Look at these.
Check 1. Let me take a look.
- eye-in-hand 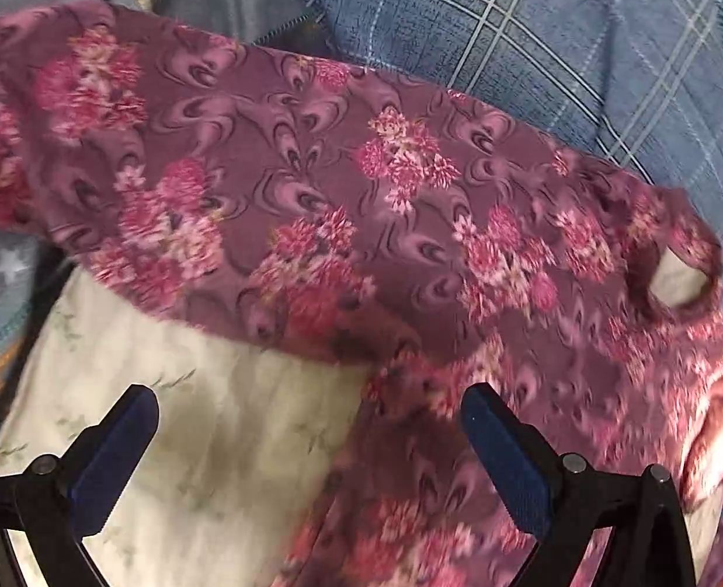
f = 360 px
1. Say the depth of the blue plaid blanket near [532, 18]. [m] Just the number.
0.154
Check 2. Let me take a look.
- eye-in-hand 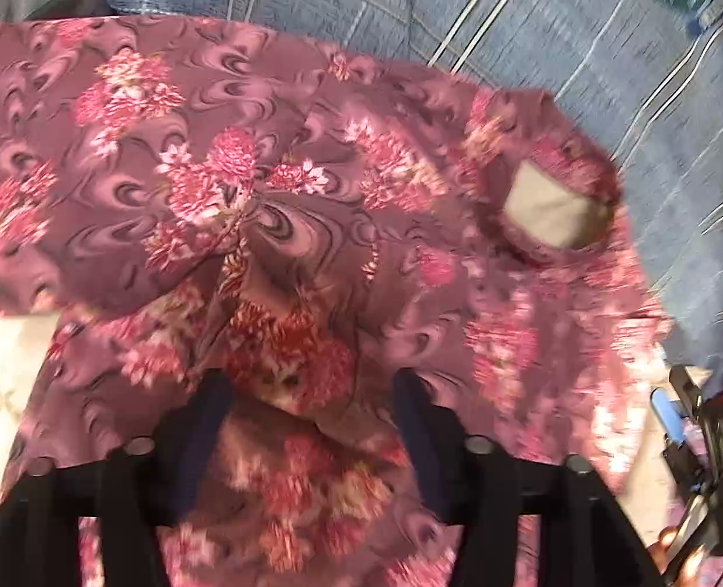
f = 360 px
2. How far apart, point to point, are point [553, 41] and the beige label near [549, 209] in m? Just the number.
0.100
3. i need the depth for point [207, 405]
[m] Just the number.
0.088
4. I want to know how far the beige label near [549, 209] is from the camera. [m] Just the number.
0.187
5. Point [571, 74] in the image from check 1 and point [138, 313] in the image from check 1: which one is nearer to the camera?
point [138, 313] in the image from check 1
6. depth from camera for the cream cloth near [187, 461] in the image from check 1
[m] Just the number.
0.112
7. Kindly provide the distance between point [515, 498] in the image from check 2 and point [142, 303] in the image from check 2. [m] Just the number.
0.129
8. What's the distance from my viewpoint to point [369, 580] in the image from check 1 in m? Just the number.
0.111
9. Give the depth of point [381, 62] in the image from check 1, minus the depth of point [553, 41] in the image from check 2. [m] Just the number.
0.062
